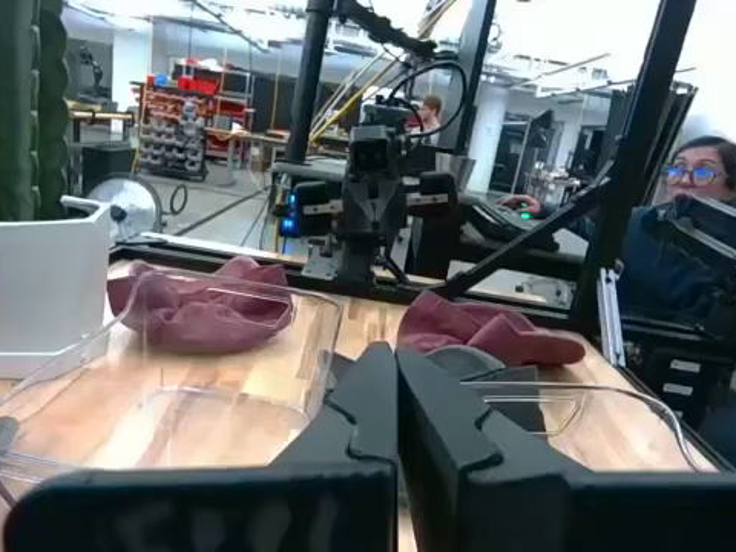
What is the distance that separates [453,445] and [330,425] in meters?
0.02

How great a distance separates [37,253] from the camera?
1.320 ft

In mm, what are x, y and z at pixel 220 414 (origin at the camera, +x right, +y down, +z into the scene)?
(-126, 118, 415)

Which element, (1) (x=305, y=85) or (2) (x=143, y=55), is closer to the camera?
(1) (x=305, y=85)

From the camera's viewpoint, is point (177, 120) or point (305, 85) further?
point (177, 120)

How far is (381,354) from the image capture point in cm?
10.0

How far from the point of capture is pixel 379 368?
91 millimetres

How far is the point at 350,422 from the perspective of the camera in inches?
2.75

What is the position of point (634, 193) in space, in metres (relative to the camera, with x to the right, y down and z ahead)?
(0.372, -0.115, 0.703)

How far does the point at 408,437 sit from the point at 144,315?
19.53 inches

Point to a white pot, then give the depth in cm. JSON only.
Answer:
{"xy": [13, 261], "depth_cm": 39.4}

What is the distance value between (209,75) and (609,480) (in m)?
4.66

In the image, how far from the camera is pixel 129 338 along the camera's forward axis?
1.677ft

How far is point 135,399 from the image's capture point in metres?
0.41

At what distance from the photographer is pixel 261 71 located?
13.634 ft

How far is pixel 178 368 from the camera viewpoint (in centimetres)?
47.3

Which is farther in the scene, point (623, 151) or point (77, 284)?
point (623, 151)

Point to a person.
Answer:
(695, 177)

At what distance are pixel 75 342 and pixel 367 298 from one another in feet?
1.29
